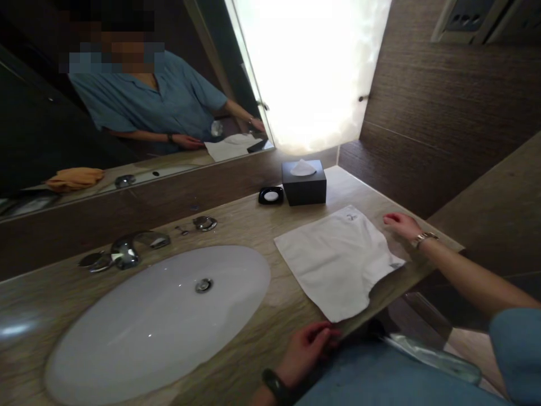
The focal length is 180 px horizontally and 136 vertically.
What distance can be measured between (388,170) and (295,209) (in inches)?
13.86

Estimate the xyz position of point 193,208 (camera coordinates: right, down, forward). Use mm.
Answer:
(-247, 22, 685)

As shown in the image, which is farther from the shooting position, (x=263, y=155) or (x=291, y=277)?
(x=263, y=155)

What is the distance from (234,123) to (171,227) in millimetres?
2091

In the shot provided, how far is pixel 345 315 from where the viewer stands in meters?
0.346

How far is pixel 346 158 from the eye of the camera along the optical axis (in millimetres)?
666

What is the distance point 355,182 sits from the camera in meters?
0.651

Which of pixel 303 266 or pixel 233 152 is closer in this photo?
pixel 303 266

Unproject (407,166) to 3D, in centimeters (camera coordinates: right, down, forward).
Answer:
(38.3, -13.9, 42.7)

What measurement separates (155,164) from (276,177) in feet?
2.450

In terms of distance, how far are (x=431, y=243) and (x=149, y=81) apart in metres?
1.237

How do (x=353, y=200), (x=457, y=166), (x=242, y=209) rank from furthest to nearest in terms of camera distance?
(x=242, y=209) > (x=353, y=200) > (x=457, y=166)

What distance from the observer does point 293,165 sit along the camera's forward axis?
542 millimetres

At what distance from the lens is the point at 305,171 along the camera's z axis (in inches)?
20.91

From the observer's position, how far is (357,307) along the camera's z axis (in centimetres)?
35.4

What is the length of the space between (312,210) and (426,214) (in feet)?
1.184

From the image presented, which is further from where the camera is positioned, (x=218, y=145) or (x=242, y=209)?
(x=218, y=145)

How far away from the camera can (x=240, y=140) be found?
1.031 meters

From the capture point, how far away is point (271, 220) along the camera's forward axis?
612 millimetres

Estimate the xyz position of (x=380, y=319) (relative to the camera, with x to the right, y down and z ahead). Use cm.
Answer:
(63.8, 91.3, 93.4)

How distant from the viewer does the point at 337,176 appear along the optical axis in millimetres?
711

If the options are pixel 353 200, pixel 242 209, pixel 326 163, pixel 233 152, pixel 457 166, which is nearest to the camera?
pixel 457 166

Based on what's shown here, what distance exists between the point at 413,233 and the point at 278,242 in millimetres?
362
